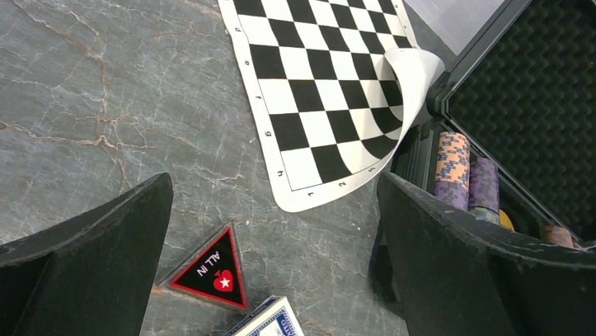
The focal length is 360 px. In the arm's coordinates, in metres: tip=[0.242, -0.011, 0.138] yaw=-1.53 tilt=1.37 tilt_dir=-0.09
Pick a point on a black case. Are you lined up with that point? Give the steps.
Black case: pixel (527, 94)
Going straight down, the gripper lands at: (173, 236)
Gap right in the image ≈ 0.376 m
Gap up in the image ≈ 0.186 m
Image right, in the arm's axes = (cos(yaw), sin(yaw)) = (cos(-1.53), sin(-1.53)) = (0.041, -0.999)
Image up, in the arm's axes = (-sin(yaw), cos(yaw)) = (0.999, 0.041)
Move = gap right × image right + gap up × image up = 0.376 × (0.041, -0.999) + 0.186 × (0.999, 0.041) = (0.201, -0.368) m
Target = tip + move = (0.242, -0.011) + (0.201, -0.368) = (0.443, -0.379) m
Length of the move = √(0.201² + (-0.368)²) = 0.419 m
Lined up (within 0.02 m)? 0.419 ≥ 0.02, so no
